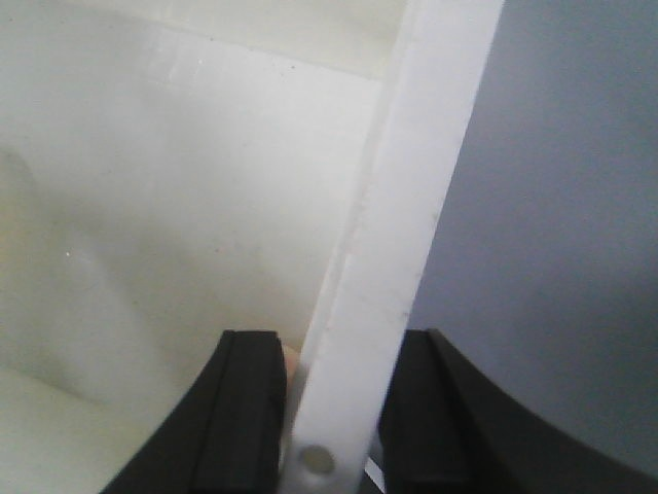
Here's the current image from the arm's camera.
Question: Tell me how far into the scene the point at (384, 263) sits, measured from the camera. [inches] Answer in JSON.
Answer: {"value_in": 3.7}

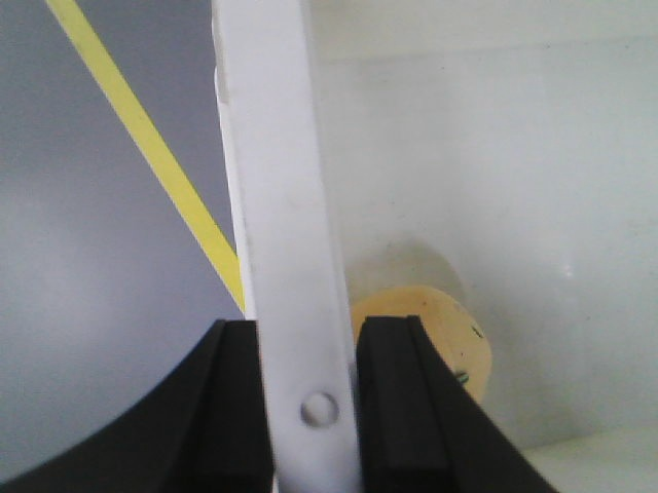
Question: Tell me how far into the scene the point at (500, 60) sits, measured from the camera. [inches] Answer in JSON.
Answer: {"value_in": 13.7}

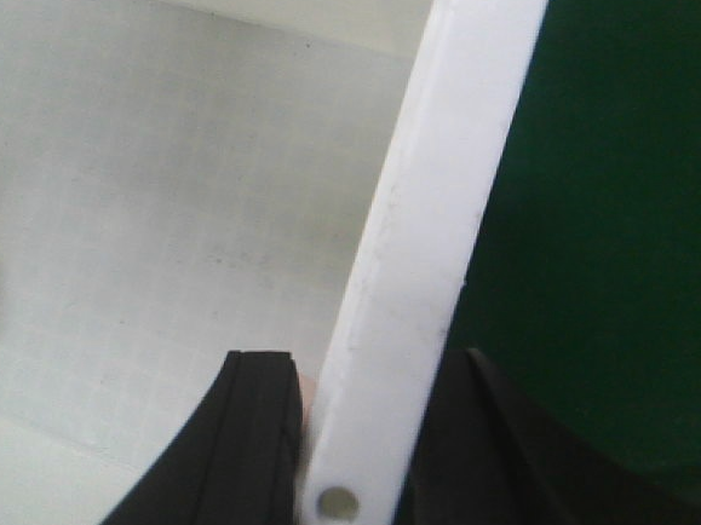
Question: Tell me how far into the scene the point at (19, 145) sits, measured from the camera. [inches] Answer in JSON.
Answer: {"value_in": 13.7}

